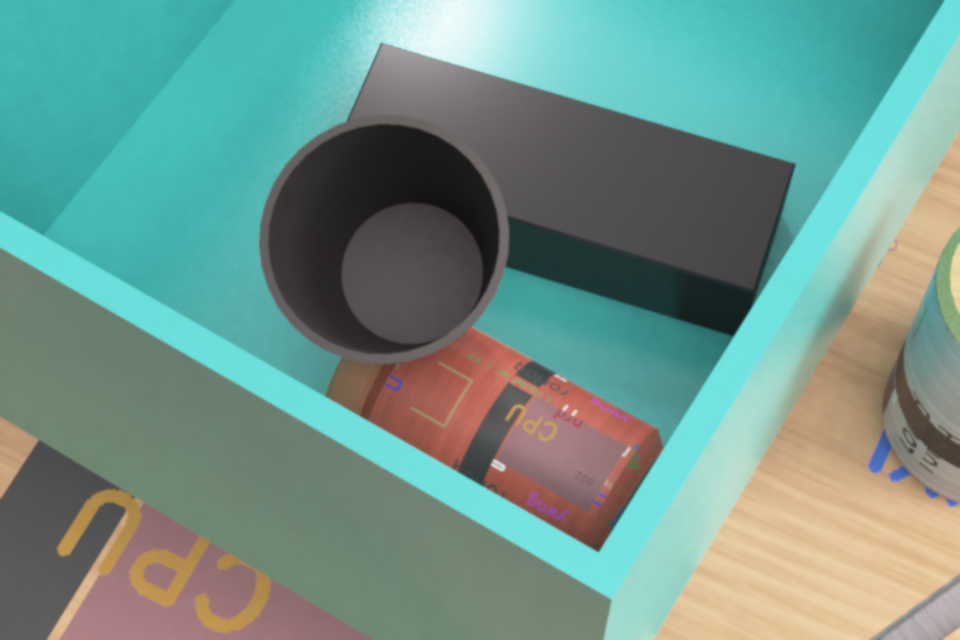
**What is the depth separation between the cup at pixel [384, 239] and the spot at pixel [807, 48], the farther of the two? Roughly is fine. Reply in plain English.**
Roughly 14 centimeters.

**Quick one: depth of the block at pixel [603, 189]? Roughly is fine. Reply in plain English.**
82 centimeters.

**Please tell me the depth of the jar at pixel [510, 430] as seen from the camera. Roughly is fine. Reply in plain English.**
75 centimeters.

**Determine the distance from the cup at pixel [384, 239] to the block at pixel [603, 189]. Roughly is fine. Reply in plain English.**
Approximately 10 centimeters.

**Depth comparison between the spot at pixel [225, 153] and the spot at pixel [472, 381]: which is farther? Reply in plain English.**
Looks like the spot at pixel [225, 153].

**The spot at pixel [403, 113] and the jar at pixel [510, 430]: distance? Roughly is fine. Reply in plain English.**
15 centimeters or so.

